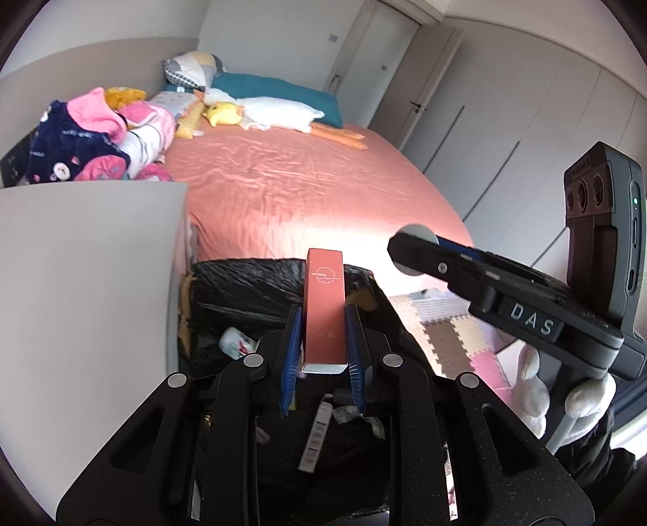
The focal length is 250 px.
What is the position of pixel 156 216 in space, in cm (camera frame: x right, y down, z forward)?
(-20.1, -4.9, 24.6)

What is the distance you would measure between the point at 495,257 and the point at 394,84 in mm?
3309

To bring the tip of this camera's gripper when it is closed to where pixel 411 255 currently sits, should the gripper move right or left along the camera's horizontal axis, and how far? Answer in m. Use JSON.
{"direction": "right", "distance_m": 0.049}

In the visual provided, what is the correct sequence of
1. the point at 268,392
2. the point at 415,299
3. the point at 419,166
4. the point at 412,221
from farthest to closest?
the point at 419,166, the point at 415,299, the point at 412,221, the point at 268,392

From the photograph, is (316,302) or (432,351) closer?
(316,302)

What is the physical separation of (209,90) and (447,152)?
210.8 centimetres

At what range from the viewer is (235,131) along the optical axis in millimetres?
1124

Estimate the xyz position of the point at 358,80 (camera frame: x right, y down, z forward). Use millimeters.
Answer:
(549, -2885, 3289)

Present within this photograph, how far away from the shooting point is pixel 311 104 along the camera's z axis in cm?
151.9

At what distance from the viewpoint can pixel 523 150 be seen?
4.459 ft

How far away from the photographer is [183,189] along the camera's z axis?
0.964ft

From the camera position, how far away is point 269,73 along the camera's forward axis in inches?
83.43

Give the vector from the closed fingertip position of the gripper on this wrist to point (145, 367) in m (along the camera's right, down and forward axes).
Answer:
(-0.140, 0.051, 0.014)

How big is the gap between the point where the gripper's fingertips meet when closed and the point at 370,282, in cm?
30.9

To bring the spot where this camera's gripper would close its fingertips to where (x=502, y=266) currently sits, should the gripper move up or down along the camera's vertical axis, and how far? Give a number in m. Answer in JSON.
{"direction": "up", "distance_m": 0.029}

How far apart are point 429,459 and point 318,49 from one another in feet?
10.14

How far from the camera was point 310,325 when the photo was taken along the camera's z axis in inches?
4.32

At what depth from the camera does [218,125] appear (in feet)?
3.66

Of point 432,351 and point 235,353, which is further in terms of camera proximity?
point 432,351

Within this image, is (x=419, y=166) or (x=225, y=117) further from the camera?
(x=419, y=166)

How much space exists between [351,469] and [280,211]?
0.75 meters

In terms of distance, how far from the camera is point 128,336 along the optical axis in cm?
15.2

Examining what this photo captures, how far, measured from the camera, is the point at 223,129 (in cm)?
110.4

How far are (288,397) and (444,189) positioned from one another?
247.4 cm

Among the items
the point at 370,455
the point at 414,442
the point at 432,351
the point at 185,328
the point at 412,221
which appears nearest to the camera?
the point at 414,442

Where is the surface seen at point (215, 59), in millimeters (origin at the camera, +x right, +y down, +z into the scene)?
(-827, -1495, 1299)

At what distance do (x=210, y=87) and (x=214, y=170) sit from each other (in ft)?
3.30
